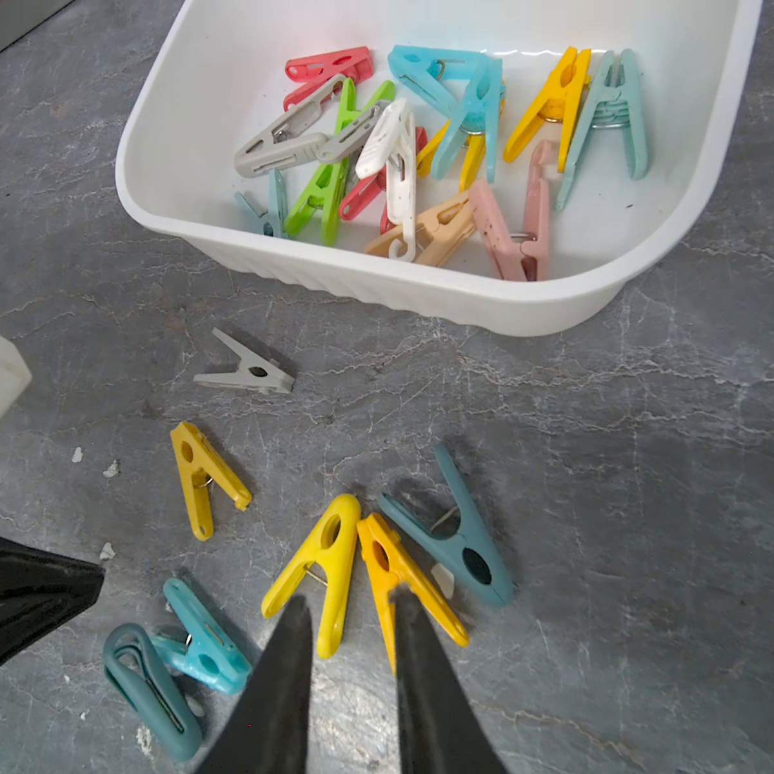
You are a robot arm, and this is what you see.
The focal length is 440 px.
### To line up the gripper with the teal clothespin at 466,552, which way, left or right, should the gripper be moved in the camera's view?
right

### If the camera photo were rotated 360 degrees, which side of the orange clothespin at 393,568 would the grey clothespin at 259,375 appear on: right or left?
left

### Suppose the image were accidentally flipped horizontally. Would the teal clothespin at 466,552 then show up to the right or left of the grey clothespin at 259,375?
left

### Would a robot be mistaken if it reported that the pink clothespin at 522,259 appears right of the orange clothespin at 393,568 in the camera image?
no

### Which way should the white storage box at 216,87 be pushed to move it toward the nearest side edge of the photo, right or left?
left

